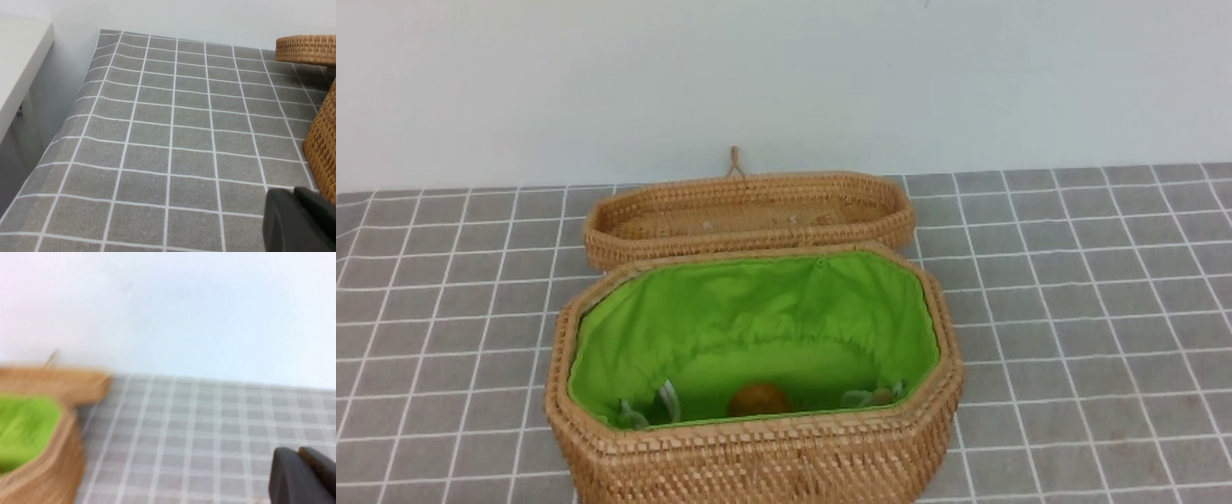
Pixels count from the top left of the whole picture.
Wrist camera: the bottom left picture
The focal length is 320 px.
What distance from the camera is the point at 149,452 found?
1.891ft

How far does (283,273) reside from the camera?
591 mm

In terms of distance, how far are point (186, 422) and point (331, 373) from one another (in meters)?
0.33

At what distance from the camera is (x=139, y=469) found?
0.55m

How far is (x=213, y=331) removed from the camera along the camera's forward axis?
2.210 feet

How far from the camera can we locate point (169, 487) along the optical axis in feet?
1.71

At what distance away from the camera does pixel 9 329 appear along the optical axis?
73.6cm

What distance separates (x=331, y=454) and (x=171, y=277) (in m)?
0.44

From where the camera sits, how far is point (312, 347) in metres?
0.67

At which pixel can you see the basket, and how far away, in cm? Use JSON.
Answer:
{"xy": [42, 462], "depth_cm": 40.8}

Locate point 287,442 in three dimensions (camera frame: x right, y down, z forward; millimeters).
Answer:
(225, 122, 607)

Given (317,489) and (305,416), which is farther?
(305,416)

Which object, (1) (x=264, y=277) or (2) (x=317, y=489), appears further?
(1) (x=264, y=277)

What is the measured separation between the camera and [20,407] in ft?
1.64

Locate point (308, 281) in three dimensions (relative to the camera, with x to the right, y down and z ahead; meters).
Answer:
(0.255, -0.177, 0.593)

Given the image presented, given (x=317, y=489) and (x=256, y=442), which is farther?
(x=256, y=442)

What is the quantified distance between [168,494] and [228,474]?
0.364ft

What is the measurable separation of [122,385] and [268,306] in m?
0.35
